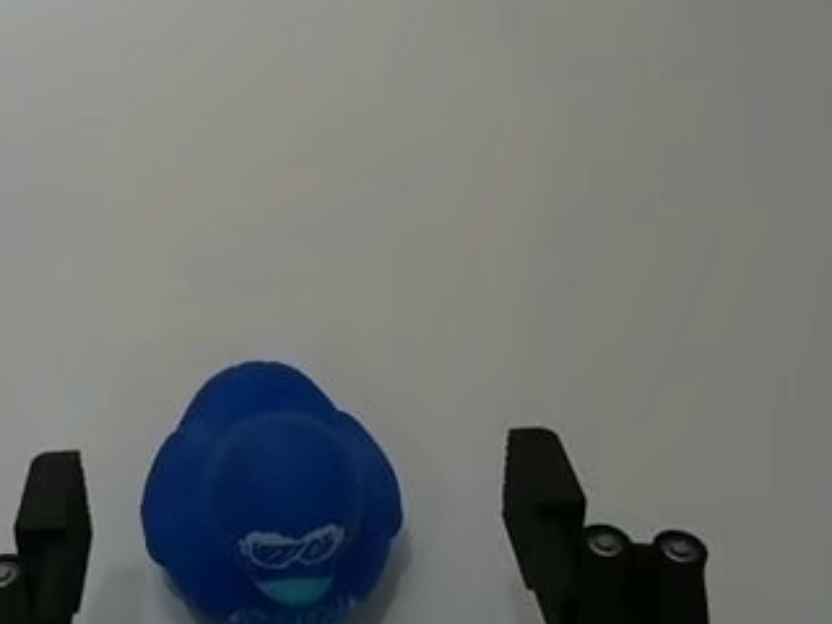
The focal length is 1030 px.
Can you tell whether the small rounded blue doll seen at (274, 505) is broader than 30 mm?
yes
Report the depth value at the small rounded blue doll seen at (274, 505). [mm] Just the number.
158
